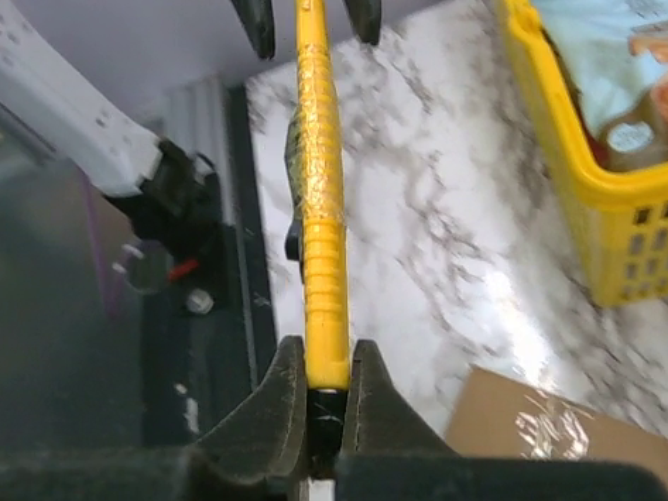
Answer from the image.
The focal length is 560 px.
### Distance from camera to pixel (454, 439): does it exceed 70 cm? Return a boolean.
false

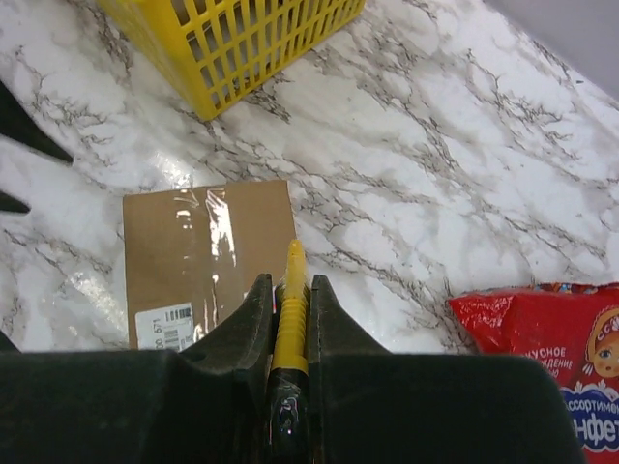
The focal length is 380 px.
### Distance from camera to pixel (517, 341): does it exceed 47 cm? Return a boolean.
false

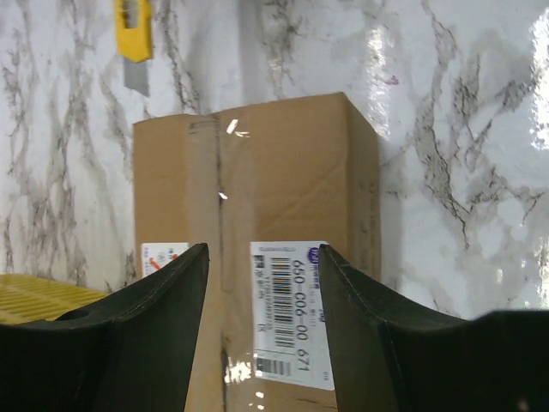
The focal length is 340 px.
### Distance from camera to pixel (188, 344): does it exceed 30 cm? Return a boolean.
false

